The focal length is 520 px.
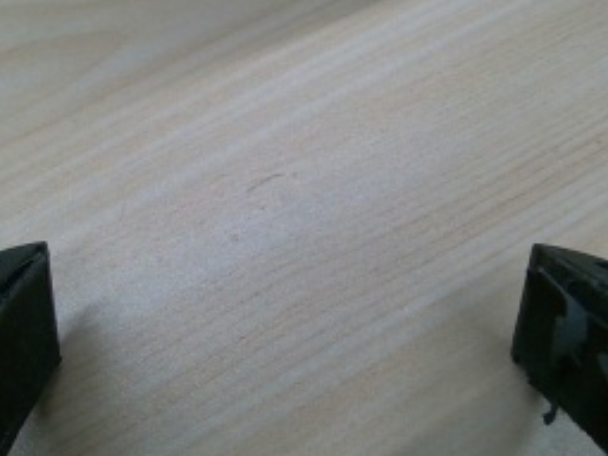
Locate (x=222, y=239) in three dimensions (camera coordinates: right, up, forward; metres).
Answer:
(-0.017, -0.003, 0.108)

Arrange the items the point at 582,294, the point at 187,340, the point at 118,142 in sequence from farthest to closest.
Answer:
the point at 118,142 → the point at 187,340 → the point at 582,294

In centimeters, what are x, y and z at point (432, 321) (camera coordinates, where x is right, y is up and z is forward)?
(2.5, -1.8, 10.4)

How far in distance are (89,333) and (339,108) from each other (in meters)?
0.077

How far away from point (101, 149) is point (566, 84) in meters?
0.115

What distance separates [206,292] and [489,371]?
2.19 inches

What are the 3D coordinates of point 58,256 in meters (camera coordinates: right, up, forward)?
(-0.051, -0.006, 0.102)

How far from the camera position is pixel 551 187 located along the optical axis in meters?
0.123

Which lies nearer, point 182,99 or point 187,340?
point 187,340

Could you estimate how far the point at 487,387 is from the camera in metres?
0.099

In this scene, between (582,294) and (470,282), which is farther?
(470,282)

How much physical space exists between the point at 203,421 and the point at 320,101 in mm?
79

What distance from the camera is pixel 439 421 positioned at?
9.5cm

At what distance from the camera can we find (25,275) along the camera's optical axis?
73 millimetres

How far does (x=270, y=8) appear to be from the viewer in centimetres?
14.3

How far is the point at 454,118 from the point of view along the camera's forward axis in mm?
130

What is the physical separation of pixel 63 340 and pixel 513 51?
130 millimetres

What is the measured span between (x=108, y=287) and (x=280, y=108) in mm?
59

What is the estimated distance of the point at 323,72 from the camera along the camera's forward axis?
13.3 cm

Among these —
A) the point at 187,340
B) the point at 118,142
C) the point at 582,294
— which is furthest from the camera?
the point at 118,142

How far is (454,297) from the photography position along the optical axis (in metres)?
0.107

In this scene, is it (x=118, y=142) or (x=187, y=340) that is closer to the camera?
(x=187, y=340)

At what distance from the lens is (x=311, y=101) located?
0.421ft
